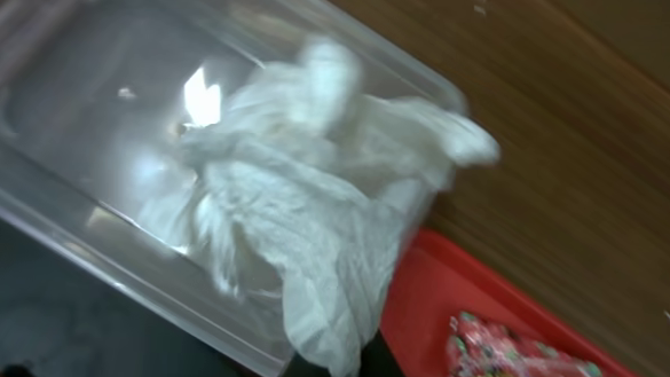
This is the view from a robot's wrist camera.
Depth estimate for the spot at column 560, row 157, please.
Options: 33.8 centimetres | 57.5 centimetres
33.8 centimetres

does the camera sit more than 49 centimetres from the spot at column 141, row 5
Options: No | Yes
No

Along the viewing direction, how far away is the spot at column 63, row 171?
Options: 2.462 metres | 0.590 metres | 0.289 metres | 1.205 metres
0.289 metres

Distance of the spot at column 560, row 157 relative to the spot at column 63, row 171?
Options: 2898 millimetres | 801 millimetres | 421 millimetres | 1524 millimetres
421 millimetres

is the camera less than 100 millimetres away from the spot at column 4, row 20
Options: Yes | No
No

